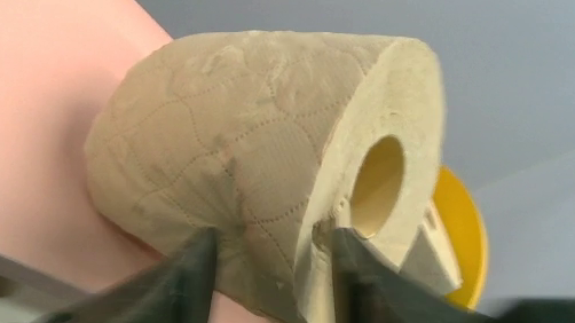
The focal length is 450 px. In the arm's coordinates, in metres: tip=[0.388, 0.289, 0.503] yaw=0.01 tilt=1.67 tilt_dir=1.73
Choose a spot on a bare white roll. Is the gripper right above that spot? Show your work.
Bare white roll: at (245, 133)
Going straight down, the gripper lands at: (274, 233)
Offset right in the picture ≈ -0.032 m
Offset up in the picture ≈ 0.010 m
Picture right, in the arm's axes = (cos(yaw), sin(yaw)) = (cos(0.01), sin(0.01)) = (1.000, 0.010)
Picture up, in the arm's axes = (-sin(yaw), cos(yaw)) = (-0.010, 1.000)
Move = offset right × picture right + offset up × picture up = -0.032 × (1.000, 0.010) + 0.010 × (-0.010, 1.000) = (-0.032, 0.010) m
Target = tip + move = (0.388, 0.289) + (-0.032, 0.010) = (0.356, 0.299) m
Distance to move = √((-0.032)² + 0.010²) = 0.034 m
Lined up (within 0.02 m)? 0.034 ≥ 0.02, so no
